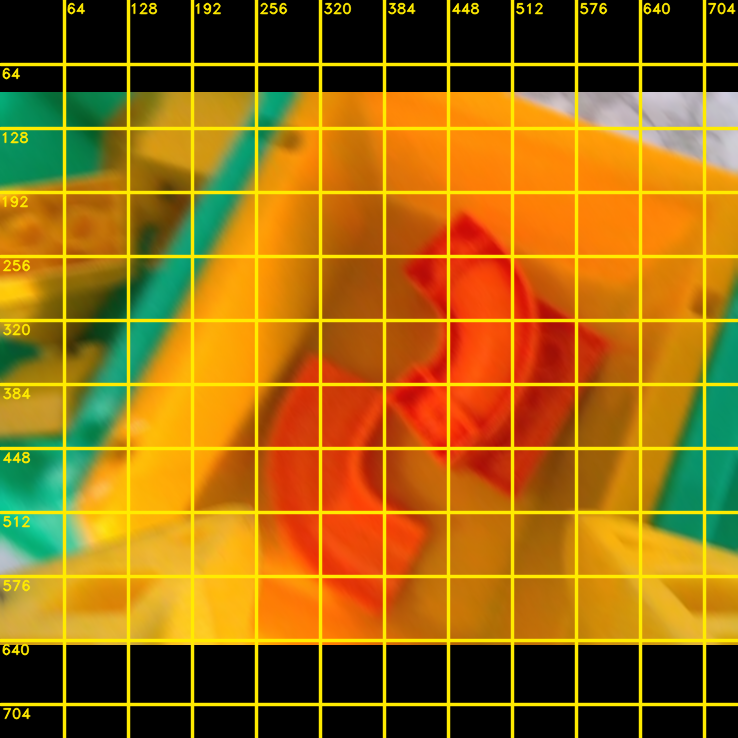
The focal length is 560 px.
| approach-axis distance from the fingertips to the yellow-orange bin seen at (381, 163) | 12.6 centimetres |
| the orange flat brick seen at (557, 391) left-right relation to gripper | right |
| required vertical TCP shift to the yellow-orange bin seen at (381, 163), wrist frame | up 4.2 centimetres |
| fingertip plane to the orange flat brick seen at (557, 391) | 9.3 centimetres |
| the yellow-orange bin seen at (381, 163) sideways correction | left 1.1 centimetres |
